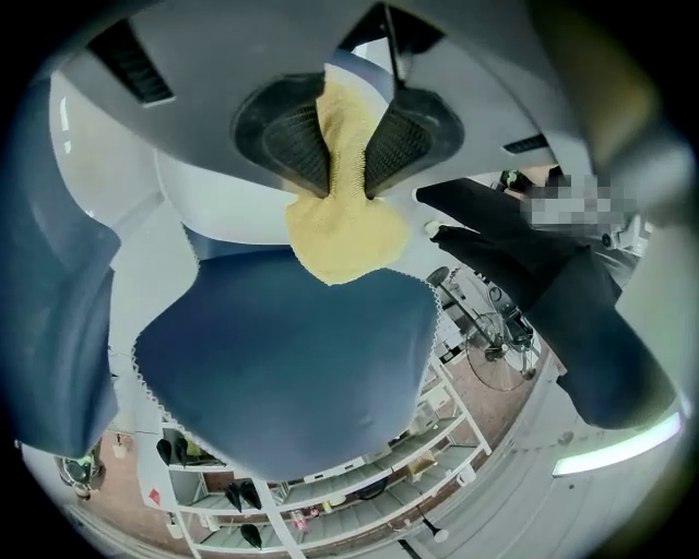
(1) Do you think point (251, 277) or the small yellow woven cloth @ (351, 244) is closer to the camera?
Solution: The small yellow woven cloth @ (351, 244).
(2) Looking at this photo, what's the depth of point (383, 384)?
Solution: 21.4 cm.
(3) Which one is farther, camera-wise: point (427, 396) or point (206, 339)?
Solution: Point (427, 396).
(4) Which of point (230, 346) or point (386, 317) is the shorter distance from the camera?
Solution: Point (230, 346).
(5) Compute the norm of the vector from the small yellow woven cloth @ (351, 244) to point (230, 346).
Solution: 19.7 cm.
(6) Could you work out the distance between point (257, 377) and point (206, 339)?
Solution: 8.1 cm.
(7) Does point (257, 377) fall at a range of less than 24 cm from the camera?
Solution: Yes.
